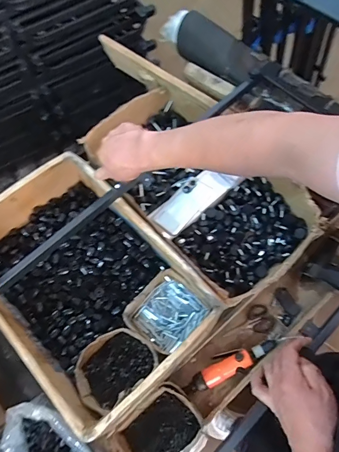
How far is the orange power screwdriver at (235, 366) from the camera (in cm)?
80.5
